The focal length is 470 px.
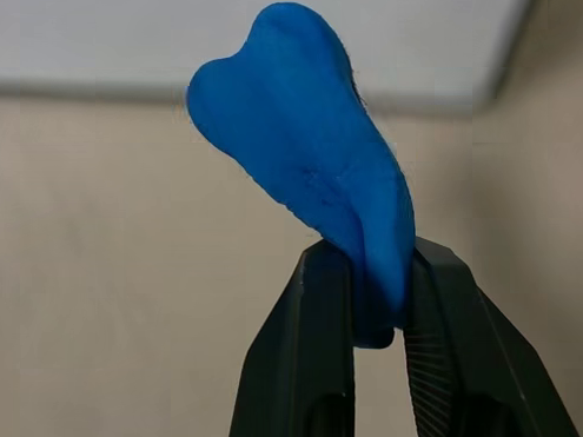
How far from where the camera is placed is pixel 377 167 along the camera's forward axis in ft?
0.288

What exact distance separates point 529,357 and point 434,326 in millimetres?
14

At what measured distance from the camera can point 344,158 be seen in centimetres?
8.9

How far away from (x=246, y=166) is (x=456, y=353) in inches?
2.09

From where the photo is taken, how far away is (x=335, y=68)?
0.302ft

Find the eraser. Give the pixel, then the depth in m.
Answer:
(304, 169), 0.091 m

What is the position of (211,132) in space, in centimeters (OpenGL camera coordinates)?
(-1.7, 1.8, -9.7)

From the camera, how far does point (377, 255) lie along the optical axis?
0.269 ft

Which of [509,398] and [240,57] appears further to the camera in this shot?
[240,57]

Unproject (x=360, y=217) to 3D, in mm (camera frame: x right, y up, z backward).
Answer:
(13, 0, -86)

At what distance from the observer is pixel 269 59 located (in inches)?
3.65

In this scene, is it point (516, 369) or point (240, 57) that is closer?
point (516, 369)

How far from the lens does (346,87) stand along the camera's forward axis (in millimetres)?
93

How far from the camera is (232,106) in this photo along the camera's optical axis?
94 millimetres

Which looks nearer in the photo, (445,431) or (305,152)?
(445,431)

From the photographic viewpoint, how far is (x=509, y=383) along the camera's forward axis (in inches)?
2.43
